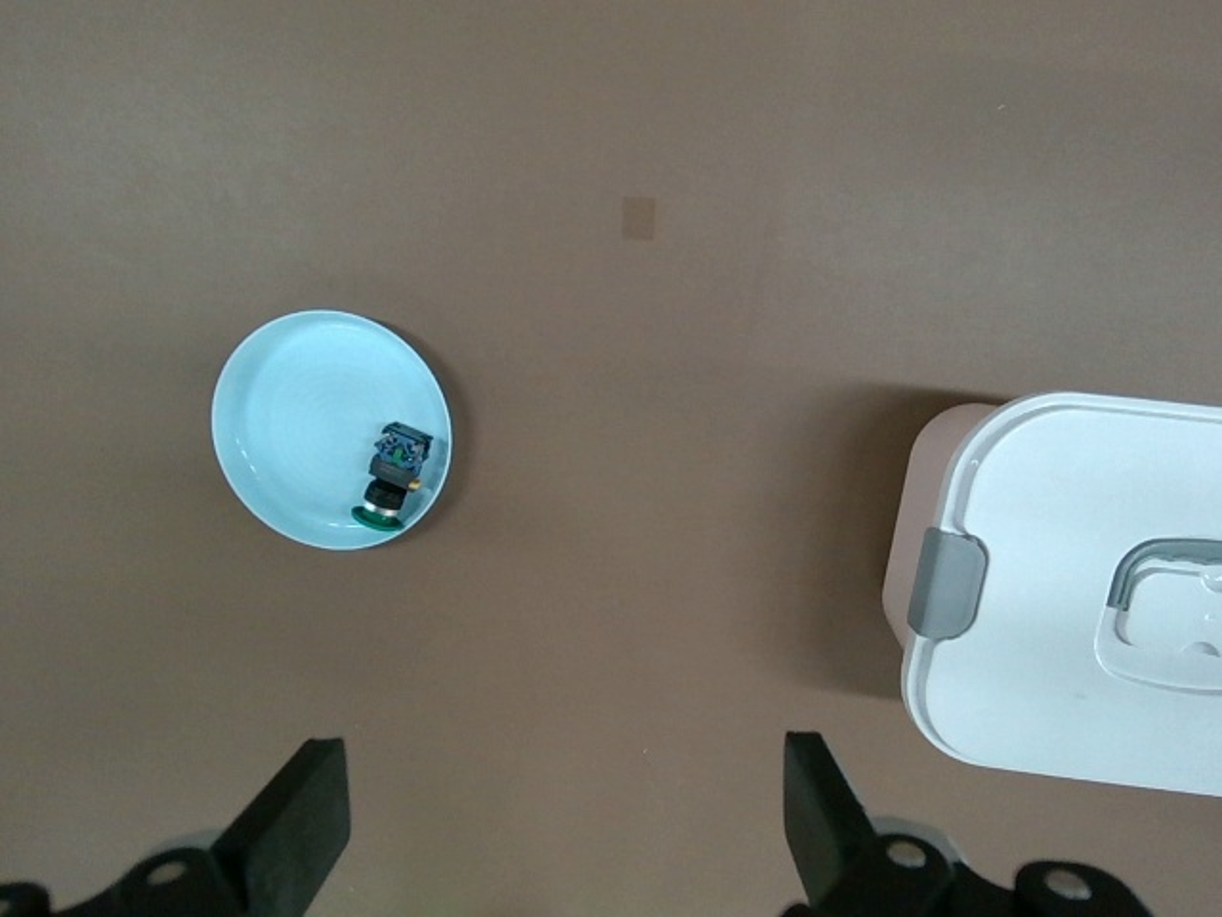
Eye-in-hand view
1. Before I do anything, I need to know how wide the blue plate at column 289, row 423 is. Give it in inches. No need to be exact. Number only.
7
